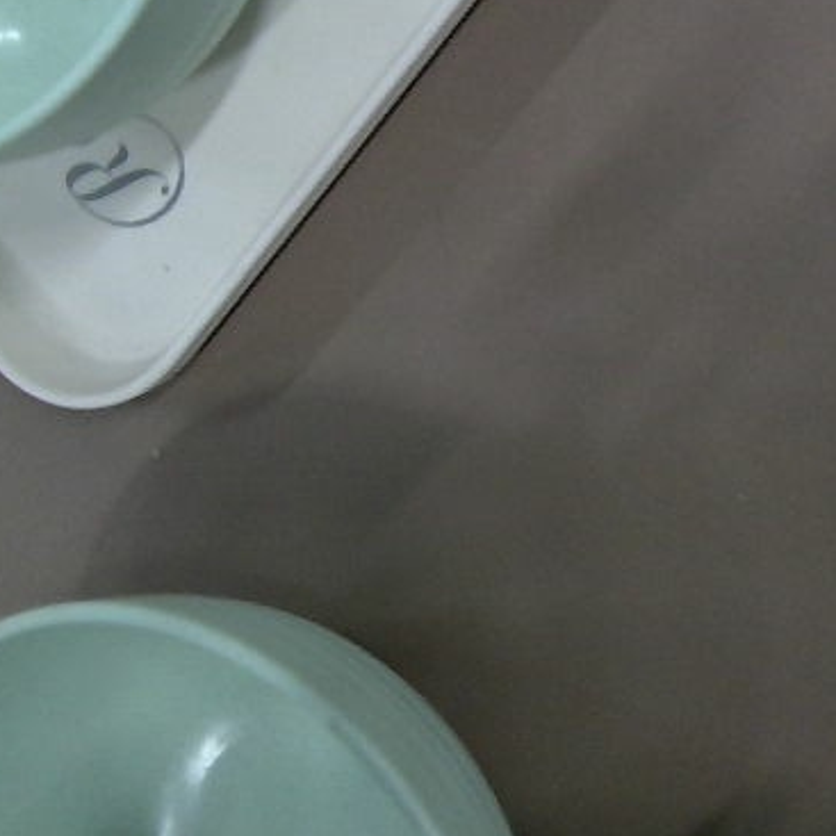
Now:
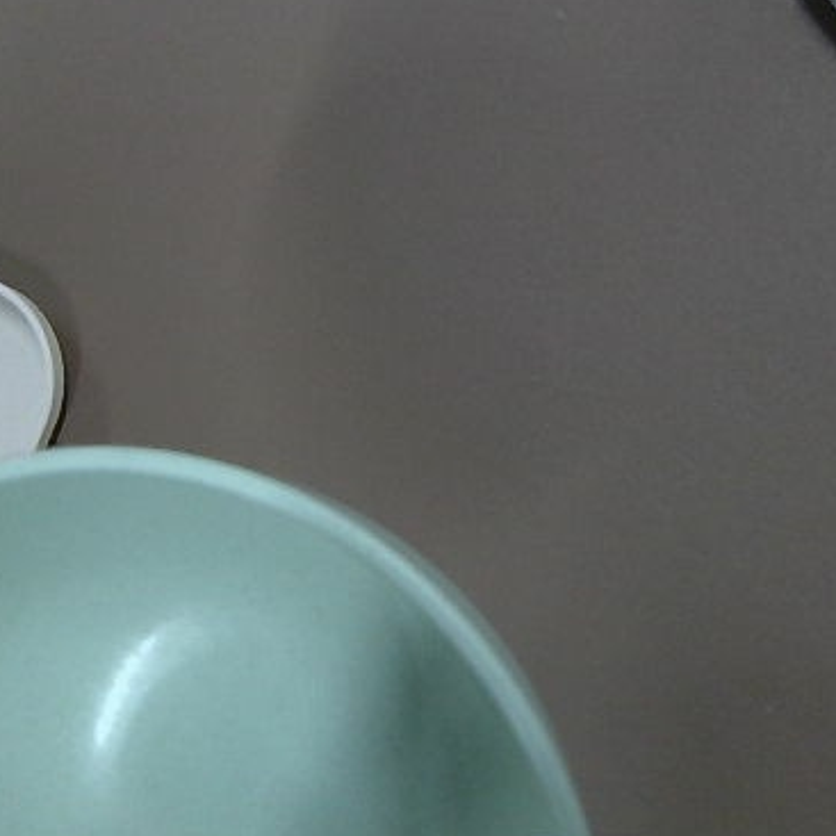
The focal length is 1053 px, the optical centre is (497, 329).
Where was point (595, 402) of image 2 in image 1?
out of view
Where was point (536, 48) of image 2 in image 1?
out of view
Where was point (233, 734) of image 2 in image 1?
out of view
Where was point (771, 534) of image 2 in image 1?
out of view
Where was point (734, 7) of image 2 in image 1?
out of view
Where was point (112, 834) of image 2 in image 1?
out of view
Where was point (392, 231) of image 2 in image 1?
out of view
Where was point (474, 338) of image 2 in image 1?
out of view
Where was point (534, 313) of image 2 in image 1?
out of view
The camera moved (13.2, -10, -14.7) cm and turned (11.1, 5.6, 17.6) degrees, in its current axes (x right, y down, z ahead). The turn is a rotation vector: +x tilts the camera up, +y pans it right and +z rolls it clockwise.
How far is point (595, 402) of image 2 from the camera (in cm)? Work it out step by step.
Same point in image 1: out of view, so can't triangulate
Estimated depth ≈ 30.5 cm
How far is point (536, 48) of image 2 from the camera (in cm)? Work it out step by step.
Same point in image 1: out of view, so can't triangulate
Estimated depth ≈ 31.5 cm
